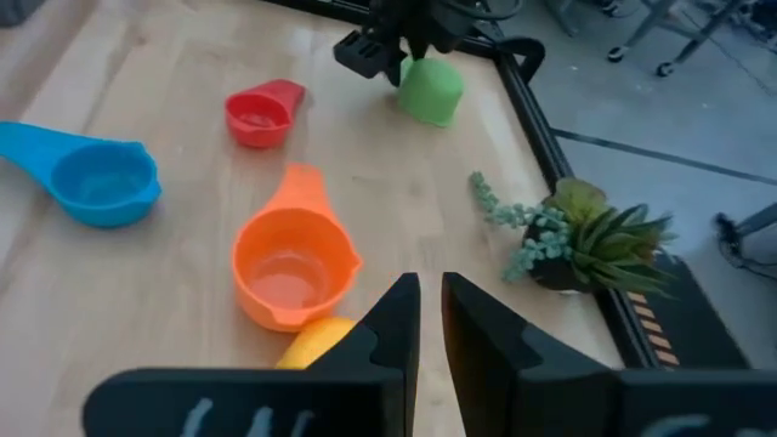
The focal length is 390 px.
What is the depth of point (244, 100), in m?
0.371
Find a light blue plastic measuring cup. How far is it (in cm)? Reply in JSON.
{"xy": [95, 174], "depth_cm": 29.6}
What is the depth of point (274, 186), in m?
0.358
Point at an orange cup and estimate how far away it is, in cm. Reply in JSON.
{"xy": [295, 256], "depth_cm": 31.3}
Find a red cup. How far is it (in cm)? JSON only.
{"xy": [260, 107], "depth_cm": 38.2}
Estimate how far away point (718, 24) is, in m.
2.991
